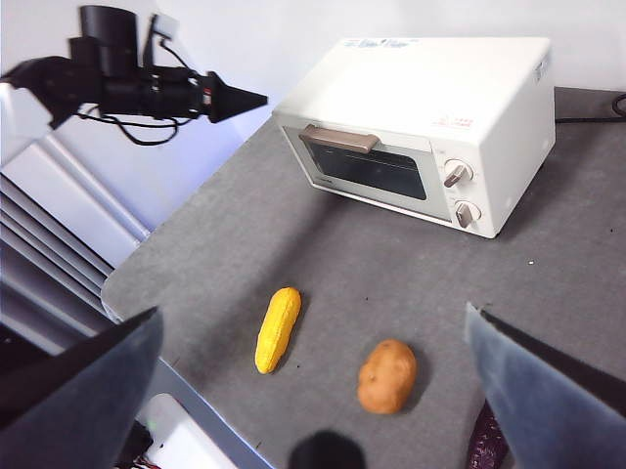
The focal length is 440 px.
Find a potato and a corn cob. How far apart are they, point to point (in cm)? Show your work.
Potato: at (387, 373), depth ~ 51.4 cm
Corn cob: at (284, 308), depth ~ 65.1 cm
Gap across the image ~ 14.2 cm
Depth gap = 65.1 - 51.4 = 13.7 cm
Straight-line distance = sqrt(gap across the image**2 + depth gap**2) = sqrt(14.2**2 + 13.7**2) = 19.7 cm
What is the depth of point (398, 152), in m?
0.586
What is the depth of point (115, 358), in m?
0.096
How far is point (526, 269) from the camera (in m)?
0.588
